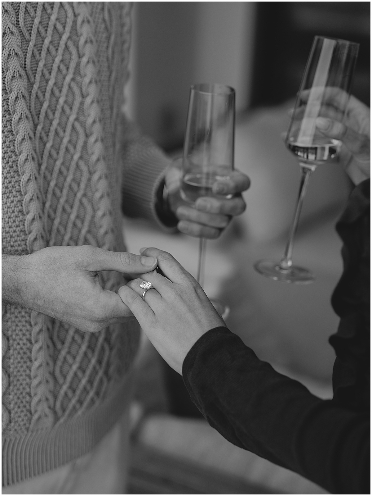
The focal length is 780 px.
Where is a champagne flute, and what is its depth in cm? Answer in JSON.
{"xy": [309, 139], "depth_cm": 71.7}
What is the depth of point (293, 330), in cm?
87.2
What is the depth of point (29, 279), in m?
0.602
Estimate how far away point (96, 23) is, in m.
0.653
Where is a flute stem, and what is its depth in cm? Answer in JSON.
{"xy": [296, 216], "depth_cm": 78.2}
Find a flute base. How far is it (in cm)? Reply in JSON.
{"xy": [284, 273], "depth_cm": 80.1}
